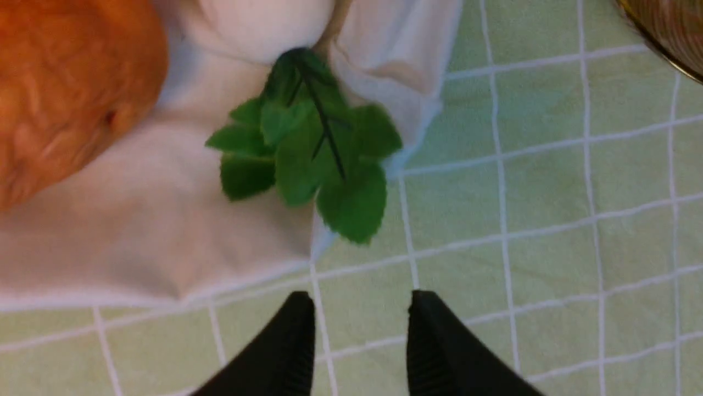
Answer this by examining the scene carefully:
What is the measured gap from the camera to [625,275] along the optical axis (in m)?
0.262

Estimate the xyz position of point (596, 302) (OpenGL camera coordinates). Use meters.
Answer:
(0.127, -0.052, -0.262)

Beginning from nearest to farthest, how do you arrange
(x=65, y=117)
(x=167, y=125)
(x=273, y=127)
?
1. (x=65, y=117)
2. (x=273, y=127)
3. (x=167, y=125)

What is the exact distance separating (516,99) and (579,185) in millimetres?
55

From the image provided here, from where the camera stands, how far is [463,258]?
0.243 metres

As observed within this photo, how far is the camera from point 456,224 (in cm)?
23.9

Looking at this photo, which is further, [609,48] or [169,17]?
[609,48]

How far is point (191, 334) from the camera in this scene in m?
0.226

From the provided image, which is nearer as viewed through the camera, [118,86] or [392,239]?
[118,86]

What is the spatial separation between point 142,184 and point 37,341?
8.9cm

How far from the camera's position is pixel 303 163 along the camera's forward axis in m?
0.177

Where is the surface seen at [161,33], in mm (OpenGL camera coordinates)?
(-68, 60, -176)

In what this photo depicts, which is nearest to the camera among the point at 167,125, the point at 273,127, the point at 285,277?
the point at 273,127

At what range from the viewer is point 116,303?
0.572 feet

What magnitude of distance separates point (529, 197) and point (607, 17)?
9.2cm

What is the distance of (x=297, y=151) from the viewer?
0.178m

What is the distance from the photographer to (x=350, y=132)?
0.177 metres

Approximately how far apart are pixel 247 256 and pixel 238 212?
2.3 centimetres

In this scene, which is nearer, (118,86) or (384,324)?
(118,86)

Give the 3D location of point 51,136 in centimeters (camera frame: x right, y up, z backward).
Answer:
(-9.0, 2.0, -14.9)

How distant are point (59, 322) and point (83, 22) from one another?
0.436 feet

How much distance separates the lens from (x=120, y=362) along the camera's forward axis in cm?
22.2

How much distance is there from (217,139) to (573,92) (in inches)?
6.60
